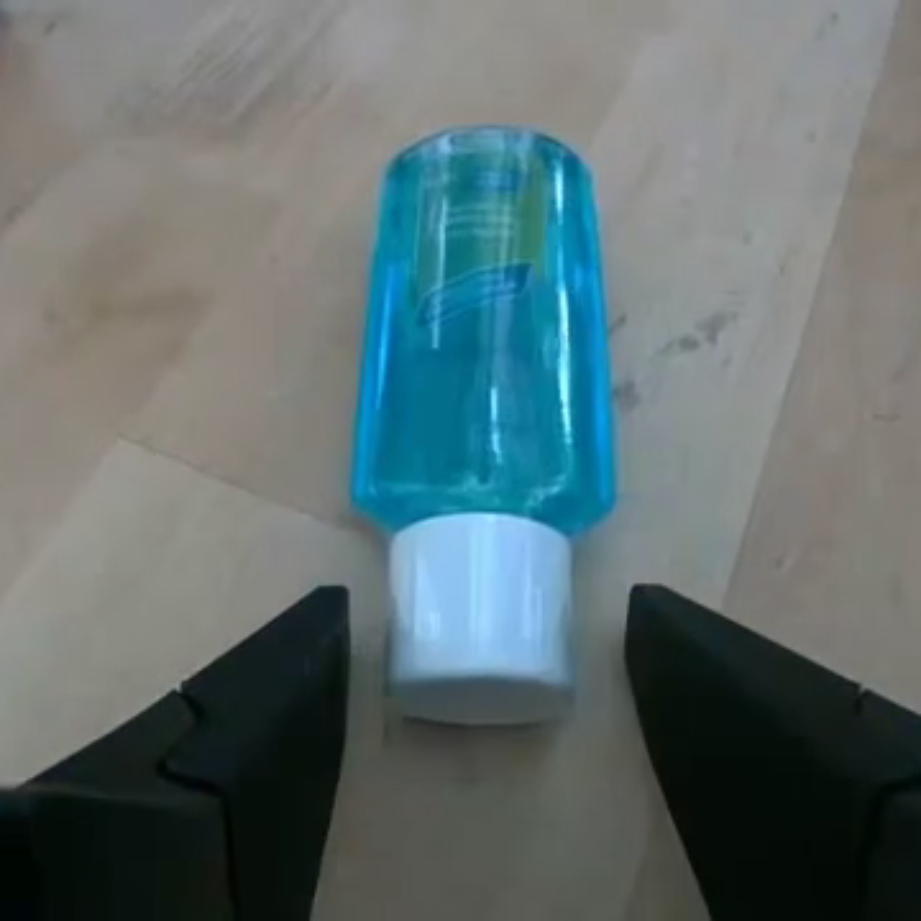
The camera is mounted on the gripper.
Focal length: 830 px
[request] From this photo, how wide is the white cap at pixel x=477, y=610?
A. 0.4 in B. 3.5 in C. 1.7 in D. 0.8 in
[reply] D.
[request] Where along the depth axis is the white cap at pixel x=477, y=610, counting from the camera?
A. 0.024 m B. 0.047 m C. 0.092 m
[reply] C.
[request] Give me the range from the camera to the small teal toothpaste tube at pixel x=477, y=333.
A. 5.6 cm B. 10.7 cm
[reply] B.
